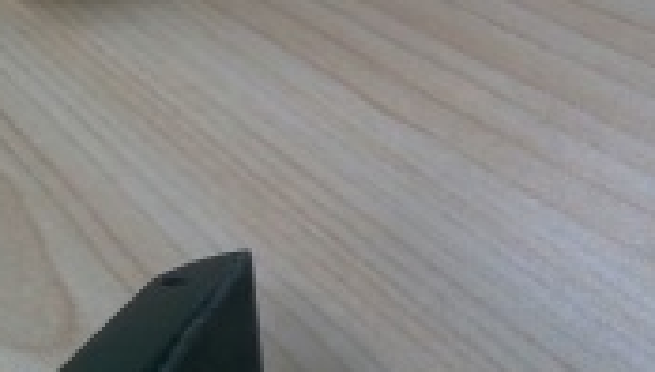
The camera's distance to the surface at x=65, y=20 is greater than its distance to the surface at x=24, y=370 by 36 mm.
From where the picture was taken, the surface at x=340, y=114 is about 138 mm away.
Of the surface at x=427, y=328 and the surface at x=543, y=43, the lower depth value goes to the surface at x=427, y=328.
